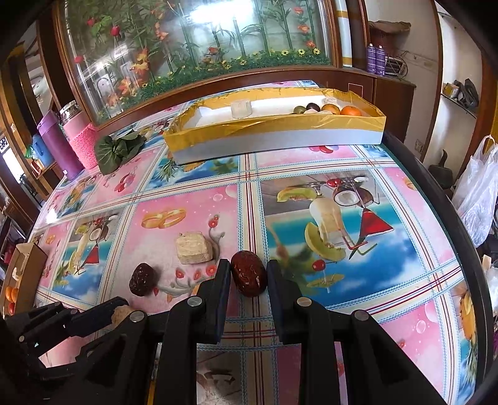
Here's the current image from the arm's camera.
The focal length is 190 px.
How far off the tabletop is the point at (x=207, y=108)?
about 2.0 cm
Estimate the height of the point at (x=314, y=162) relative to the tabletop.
about 0.0 cm
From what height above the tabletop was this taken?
about 12.5 cm
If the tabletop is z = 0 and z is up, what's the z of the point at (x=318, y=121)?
about 3.5 cm
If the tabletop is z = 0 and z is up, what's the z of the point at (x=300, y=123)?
about 3.4 cm
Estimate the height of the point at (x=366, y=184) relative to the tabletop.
about 0.0 cm
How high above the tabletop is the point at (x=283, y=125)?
about 3.4 cm
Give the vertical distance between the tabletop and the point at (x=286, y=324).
about 4.1 cm
